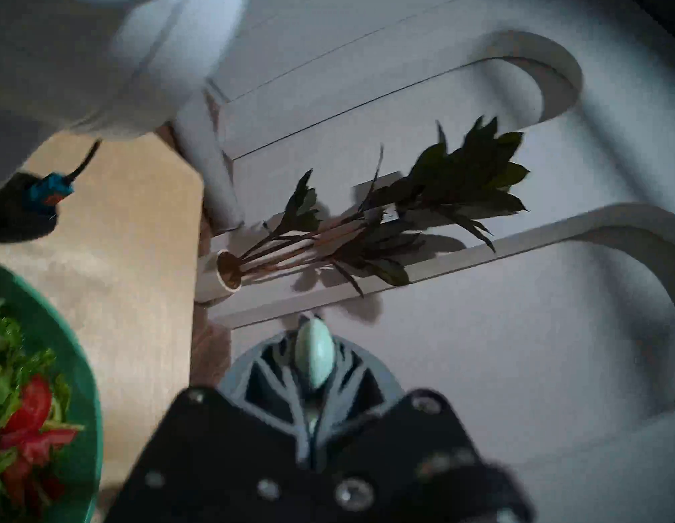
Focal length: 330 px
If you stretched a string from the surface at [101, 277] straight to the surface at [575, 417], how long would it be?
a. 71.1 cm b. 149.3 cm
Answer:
b
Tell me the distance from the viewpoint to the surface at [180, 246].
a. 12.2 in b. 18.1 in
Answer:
b
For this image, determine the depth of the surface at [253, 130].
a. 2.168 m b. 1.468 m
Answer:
a
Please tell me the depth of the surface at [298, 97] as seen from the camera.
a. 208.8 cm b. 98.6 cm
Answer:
a
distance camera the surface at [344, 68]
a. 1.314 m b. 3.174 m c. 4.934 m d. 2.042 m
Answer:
d
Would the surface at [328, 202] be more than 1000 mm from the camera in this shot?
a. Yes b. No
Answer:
a
